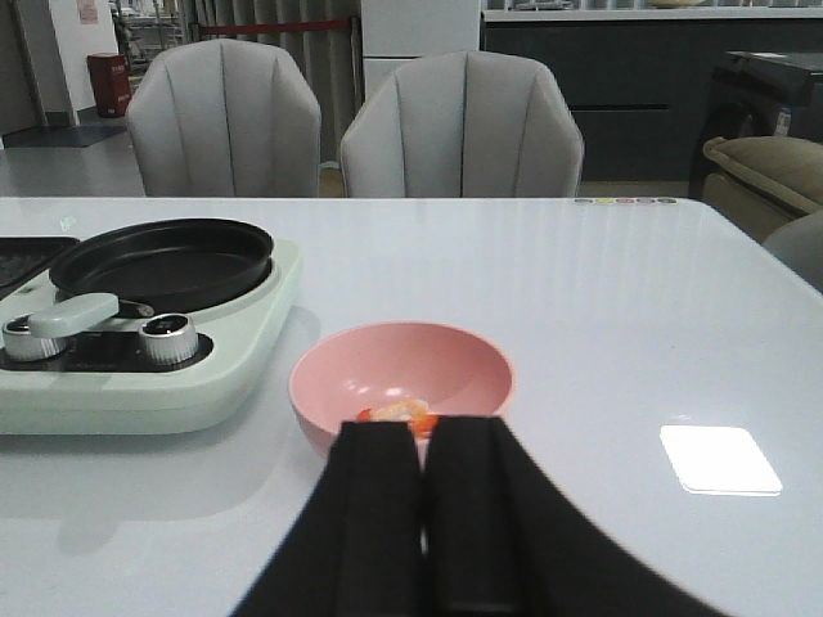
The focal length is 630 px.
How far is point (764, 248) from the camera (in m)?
0.71
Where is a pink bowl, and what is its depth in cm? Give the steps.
Pixel: (376, 365)
Endpoints: (292, 402), (502, 354)
Apparent span = √((502 − 292)² + (402 − 354)²) = 215 px
True span ≈ 13.2 cm
Depth = focal length × true span ÷ apparent span = 630 × 13.2 ÷ 215 = 38.7 cm
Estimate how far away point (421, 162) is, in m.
1.34
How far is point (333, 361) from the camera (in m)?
0.40
